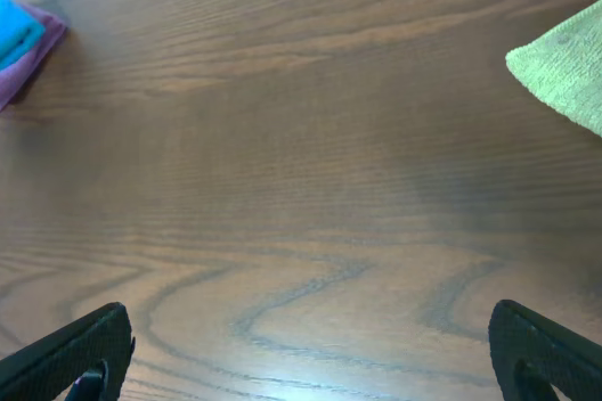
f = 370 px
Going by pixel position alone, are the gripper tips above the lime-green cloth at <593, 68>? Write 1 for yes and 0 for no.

0

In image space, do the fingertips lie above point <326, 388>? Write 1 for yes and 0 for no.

1

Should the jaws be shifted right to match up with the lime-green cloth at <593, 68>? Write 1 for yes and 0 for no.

1

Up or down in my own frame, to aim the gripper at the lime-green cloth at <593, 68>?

up

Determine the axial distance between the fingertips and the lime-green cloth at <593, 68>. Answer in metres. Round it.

0.16

